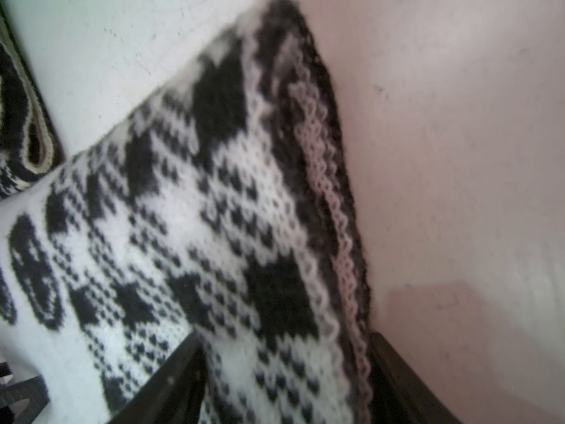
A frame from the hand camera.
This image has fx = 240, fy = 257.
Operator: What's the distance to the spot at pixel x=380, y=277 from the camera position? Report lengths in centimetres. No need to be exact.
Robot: About 9 centimetres
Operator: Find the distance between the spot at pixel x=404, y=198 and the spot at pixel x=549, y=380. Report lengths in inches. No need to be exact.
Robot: About 3 inches
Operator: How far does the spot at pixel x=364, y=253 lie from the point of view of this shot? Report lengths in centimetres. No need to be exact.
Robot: About 9 centimetres
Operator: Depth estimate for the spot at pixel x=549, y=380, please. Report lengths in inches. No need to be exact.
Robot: About 3 inches
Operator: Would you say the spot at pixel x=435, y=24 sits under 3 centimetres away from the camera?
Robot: No
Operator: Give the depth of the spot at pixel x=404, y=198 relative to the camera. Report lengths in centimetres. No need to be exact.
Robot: About 8 centimetres
